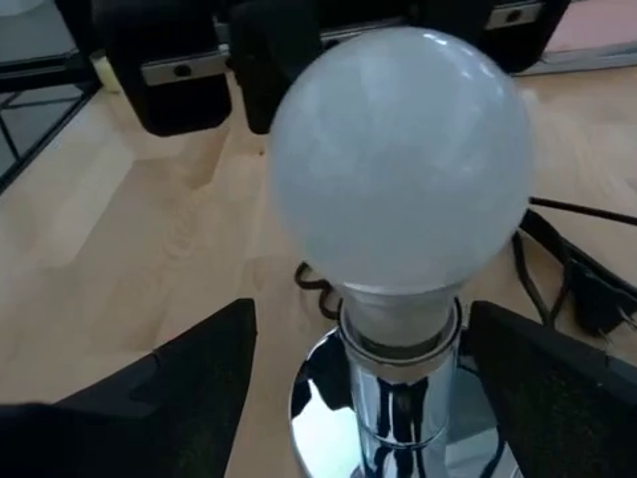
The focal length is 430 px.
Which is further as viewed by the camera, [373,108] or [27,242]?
[27,242]

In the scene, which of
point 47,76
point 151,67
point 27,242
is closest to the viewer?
point 151,67

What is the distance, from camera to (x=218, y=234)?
305 millimetres

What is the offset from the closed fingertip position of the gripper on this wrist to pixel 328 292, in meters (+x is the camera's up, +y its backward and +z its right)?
(-0.012, -0.142, -0.005)

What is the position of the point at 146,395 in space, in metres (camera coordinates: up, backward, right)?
(-0.022, -0.061, -0.024)

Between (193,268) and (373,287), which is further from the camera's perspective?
(193,268)

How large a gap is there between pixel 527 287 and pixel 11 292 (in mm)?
326

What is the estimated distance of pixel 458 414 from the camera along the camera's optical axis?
182mm

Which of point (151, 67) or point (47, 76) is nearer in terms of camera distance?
point (151, 67)

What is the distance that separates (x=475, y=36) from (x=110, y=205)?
0.303m

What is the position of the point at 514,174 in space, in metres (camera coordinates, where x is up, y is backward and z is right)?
(0.012, -0.082, 0.037)

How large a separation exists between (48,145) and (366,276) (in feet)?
1.605

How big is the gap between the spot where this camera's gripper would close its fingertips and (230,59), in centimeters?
11.0

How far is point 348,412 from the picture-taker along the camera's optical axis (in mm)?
189

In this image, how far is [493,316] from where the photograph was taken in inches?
3.70

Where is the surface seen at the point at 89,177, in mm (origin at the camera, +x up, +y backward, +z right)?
(56, -393, -208)

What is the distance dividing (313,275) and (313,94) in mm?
187

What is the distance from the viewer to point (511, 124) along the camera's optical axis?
8.2 cm

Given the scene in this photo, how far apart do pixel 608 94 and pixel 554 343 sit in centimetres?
39.4

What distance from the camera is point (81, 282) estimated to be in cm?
28.8

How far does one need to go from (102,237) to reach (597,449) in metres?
0.331

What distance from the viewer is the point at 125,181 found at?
37.9 centimetres

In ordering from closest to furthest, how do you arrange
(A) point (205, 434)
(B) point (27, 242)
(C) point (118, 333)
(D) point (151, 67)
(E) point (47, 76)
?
(A) point (205, 434), (D) point (151, 67), (C) point (118, 333), (B) point (27, 242), (E) point (47, 76)

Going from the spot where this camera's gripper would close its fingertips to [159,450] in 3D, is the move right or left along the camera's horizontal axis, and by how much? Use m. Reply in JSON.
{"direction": "left", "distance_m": 0.033}

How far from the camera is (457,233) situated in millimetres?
80

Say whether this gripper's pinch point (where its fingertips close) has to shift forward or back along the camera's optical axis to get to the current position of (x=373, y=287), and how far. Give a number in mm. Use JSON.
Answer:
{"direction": "back", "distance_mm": 24}

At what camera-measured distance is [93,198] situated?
36.5 centimetres
